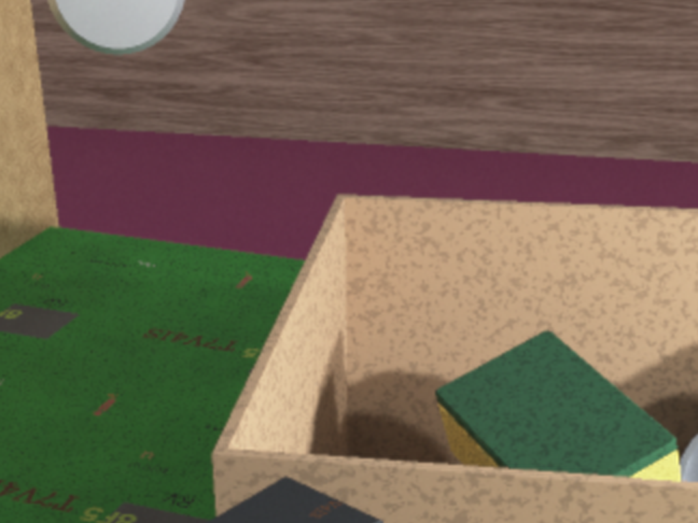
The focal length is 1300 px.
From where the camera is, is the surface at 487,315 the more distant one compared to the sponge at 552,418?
Yes.
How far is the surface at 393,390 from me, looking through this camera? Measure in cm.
Approximately 70.1 centimetres.
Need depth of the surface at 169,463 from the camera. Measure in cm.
Approximately 74.9 centimetres.
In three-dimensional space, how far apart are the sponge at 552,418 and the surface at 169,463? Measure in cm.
Approximately 29.6 centimetres.
